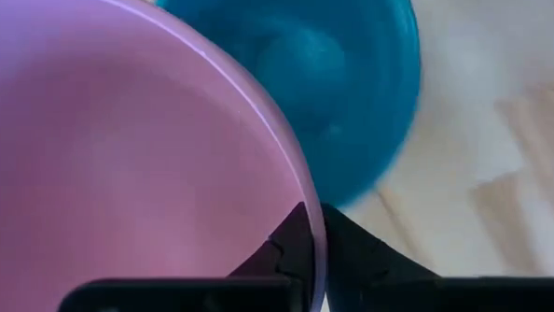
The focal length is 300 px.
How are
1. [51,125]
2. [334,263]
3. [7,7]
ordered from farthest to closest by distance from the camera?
[51,125] > [7,7] > [334,263]

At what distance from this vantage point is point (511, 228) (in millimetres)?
216

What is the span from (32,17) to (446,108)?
242 mm

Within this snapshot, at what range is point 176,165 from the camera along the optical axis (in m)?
0.136

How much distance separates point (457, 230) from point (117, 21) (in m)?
0.258

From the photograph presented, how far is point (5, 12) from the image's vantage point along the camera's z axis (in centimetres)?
10.7

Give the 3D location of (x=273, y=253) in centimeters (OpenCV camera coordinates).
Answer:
(-0.1, 2.2, 6.7)

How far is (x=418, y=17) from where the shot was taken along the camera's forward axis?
0.220 m

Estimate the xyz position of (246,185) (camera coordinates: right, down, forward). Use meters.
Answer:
(-0.012, 0.012, 0.124)

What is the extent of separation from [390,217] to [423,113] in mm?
90

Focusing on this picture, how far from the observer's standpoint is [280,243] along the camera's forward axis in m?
0.072

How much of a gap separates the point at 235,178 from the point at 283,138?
46 mm

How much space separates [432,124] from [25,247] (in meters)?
0.259

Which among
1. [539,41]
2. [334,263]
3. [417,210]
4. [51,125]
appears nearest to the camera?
[334,263]

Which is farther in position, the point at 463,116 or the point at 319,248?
the point at 463,116

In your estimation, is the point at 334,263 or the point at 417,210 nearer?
the point at 334,263

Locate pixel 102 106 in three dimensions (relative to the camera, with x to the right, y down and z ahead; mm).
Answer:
(-75, -21, 132)

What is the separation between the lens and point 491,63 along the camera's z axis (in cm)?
20.5

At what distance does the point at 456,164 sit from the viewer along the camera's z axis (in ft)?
0.740

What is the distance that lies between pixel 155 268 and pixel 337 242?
4.09 inches

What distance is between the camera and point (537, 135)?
0.201 meters

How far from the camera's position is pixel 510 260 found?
220mm

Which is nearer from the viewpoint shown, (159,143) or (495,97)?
(159,143)
